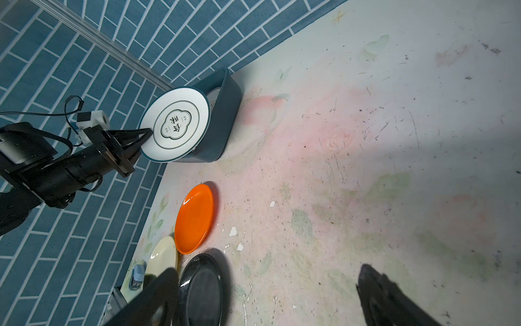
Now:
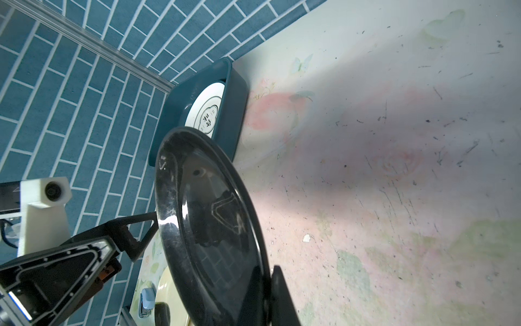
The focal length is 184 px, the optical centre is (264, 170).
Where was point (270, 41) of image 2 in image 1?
[262, 57]
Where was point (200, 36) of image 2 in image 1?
[207, 51]
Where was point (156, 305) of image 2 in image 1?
[146, 276]
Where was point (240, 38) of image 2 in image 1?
[239, 54]
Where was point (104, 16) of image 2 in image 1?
[131, 32]
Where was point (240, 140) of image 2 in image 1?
[231, 133]
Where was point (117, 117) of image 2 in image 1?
[131, 114]
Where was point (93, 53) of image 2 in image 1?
[118, 61]
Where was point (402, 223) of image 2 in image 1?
[337, 183]
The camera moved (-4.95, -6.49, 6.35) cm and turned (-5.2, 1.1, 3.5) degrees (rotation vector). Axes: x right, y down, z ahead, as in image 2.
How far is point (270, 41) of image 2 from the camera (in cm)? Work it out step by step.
Match in image 1: (262, 57)
Lens distortion: small, but non-square pixels can throw off triangulation
Estimated depth ≈ 42.7 cm
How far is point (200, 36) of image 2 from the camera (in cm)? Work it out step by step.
Match in image 1: (207, 51)
Lens distortion: small, but non-square pixels can throw off triangulation
Estimated depth ≈ 49.6 cm
